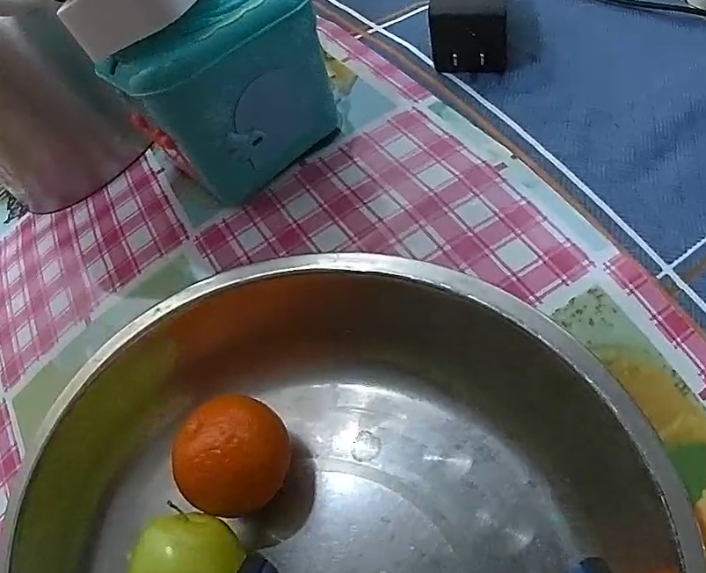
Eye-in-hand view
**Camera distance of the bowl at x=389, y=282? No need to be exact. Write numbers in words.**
One hundred seventy-one millimetres.

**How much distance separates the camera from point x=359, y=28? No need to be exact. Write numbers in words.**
Three hundred fifteen millimetres.

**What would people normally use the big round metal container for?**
It is normally used for holding or washing food and other items.

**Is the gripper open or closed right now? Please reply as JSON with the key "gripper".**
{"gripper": "open"}

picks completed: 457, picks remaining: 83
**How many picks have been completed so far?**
457 picks

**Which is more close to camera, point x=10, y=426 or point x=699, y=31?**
Point x=10, y=426.

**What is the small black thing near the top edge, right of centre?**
A black plug-in power adapter

